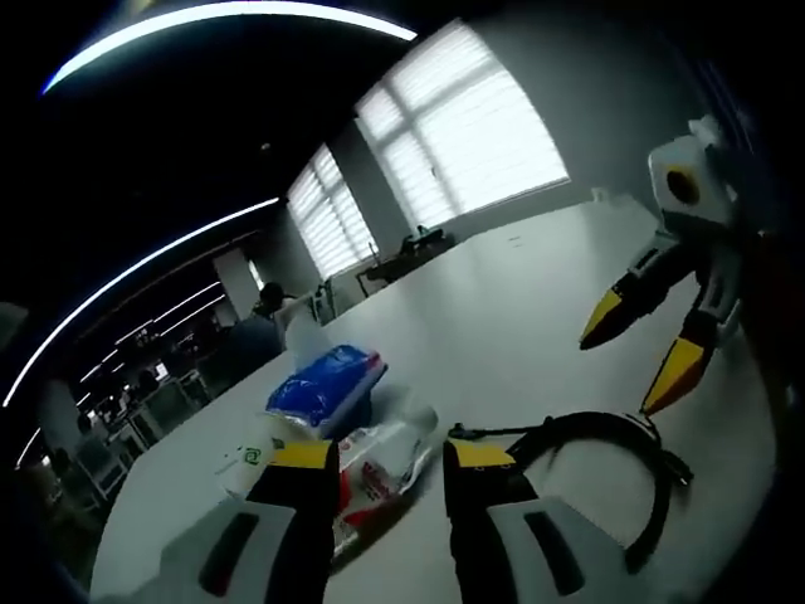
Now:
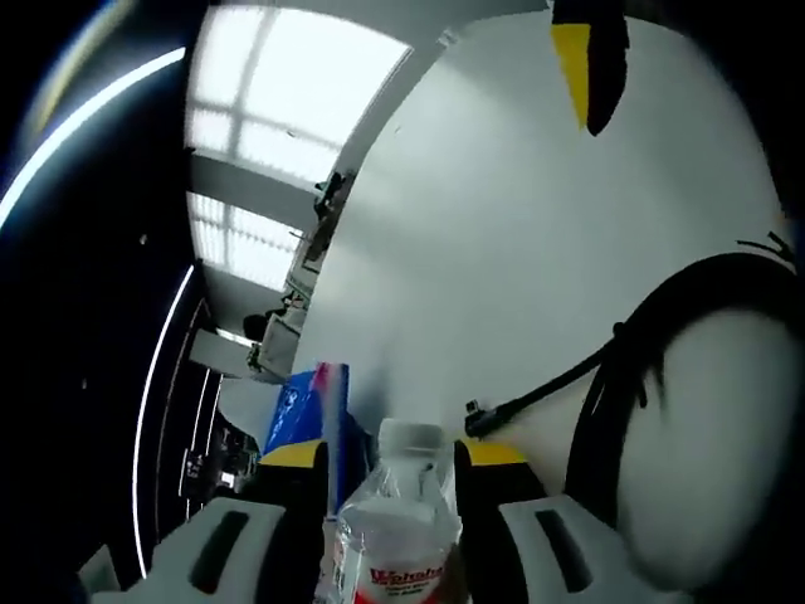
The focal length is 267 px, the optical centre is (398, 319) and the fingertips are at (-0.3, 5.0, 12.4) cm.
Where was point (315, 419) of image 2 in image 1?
[353, 378]
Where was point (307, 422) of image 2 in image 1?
[347, 375]
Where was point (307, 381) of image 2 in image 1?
[358, 355]
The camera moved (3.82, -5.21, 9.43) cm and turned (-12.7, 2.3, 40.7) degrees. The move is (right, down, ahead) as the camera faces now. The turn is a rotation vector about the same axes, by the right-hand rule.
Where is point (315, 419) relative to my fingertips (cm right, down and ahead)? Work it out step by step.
Same point in image 1: (353, 378)
Lens distortion: too large to triangulate
Depth by eye ≈ 18.7 cm
Right of the camera ≈ -6.3 cm
Down from the camera ≈ 7.6 cm
Offset = (right, down, depth) - fingertips = (-6.3, 7.6, 18.7) - (-0.3, 5.0, 12.4) = (-6.0, 2.6, 6.3) cm
Between the fingers? no
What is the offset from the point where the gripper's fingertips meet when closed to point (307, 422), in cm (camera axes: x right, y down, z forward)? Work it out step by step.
Same point in image 1: (347, 375)
Lens distortion: too large to triangulate
Depth by eye ≈ 18.5 cm
Right of the camera ≈ -6.9 cm
Down from the camera ≈ 7.8 cm
Offset = (right, down, depth) - fingertips = (-6.9, 7.8, 18.5) - (-0.3, 5.0, 12.4) = (-6.6, 2.8, 6.1) cm
Between the fingers? no
